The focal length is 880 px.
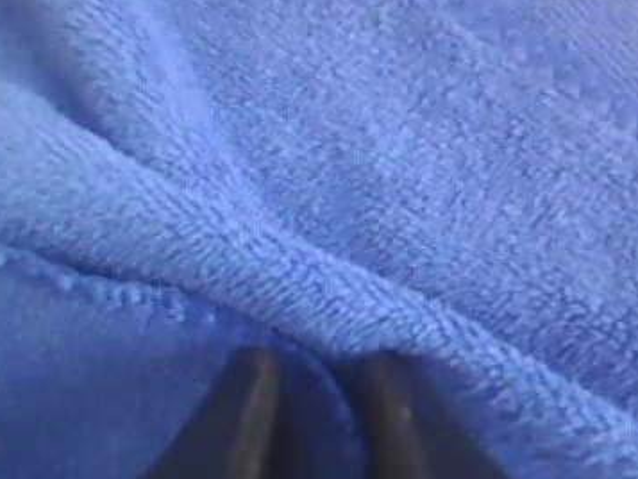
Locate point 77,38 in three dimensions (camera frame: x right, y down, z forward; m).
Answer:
(-0.036, -0.030, 0.131)

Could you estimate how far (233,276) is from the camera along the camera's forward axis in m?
0.12

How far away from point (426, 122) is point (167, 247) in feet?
0.14

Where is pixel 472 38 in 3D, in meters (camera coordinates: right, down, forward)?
(0.024, -0.031, 0.134)

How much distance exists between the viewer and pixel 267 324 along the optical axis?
124 mm

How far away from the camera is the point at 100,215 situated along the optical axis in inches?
4.87

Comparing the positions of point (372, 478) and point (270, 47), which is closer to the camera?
point (372, 478)

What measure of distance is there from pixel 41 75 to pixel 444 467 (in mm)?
85

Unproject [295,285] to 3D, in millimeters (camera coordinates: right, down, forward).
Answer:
(-3, 6, 122)

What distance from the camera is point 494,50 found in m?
0.13

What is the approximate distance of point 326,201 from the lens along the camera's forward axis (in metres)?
0.13

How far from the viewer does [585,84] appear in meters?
0.13

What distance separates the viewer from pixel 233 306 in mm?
124

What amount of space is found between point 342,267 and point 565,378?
0.03 metres

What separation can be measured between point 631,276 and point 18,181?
8.8cm

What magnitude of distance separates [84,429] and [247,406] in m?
0.04

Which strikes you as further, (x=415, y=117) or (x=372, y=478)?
(x=415, y=117)

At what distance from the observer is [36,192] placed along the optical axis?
12.5cm

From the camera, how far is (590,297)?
0.408 feet
